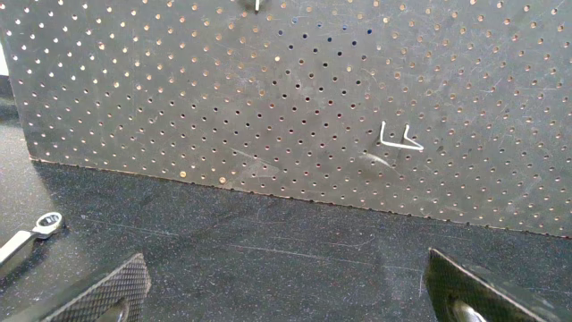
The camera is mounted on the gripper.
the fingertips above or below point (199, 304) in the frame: above
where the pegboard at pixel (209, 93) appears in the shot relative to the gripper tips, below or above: above
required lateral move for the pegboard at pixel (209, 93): left
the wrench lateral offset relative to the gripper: left by 24.3 cm
